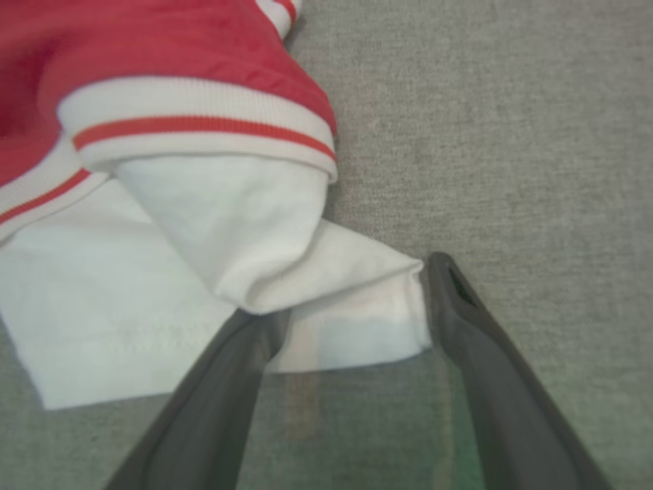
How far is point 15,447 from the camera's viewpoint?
10.9 centimetres

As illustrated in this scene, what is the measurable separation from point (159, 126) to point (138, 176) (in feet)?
0.044

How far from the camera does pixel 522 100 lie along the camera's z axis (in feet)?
0.322

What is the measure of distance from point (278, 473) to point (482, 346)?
0.212 ft

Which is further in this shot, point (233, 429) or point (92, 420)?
point (92, 420)

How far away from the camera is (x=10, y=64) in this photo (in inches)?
3.50

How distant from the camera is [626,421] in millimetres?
74

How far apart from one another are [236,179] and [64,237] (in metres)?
0.066

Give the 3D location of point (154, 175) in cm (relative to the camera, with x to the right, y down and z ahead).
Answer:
(-3.8, -1.6, 8.0)

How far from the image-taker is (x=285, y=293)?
0.085 metres

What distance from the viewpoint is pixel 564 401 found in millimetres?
78

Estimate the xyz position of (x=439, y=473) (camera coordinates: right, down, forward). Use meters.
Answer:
(0.029, 0.058, 0.082)

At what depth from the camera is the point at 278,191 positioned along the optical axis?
0.084m

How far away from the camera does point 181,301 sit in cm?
10.0

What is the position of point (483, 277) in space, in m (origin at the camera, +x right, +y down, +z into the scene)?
(0.043, 0.009, 0.089)

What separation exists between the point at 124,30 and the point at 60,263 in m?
0.069

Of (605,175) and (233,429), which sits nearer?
(233,429)

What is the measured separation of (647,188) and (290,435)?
123 mm

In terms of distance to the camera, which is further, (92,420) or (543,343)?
(92,420)

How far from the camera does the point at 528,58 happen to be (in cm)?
10.1

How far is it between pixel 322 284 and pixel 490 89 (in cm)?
8.2
